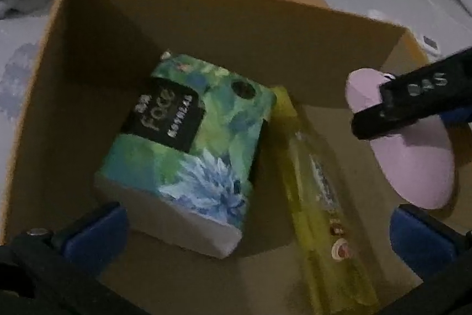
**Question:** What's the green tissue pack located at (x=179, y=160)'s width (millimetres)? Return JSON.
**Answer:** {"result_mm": 87}

